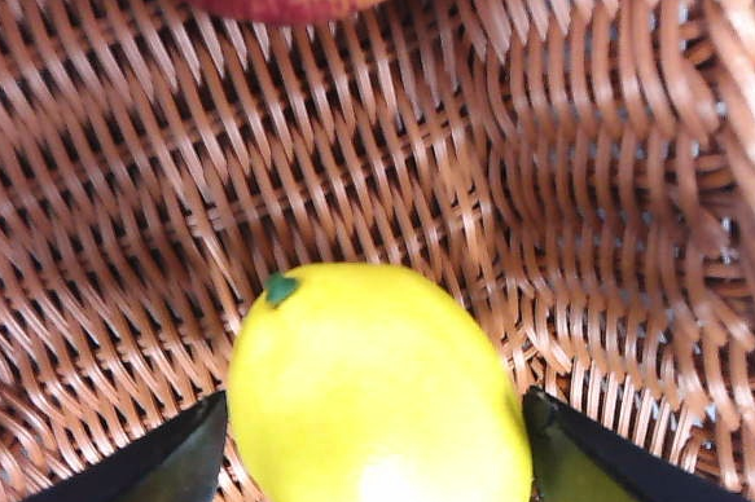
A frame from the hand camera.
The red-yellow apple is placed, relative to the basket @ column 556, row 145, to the left in this shot.
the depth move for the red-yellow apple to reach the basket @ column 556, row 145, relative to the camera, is farther
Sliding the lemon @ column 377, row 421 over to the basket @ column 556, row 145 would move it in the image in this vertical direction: up.
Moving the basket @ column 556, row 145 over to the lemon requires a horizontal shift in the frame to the left.
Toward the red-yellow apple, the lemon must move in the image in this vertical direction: up.
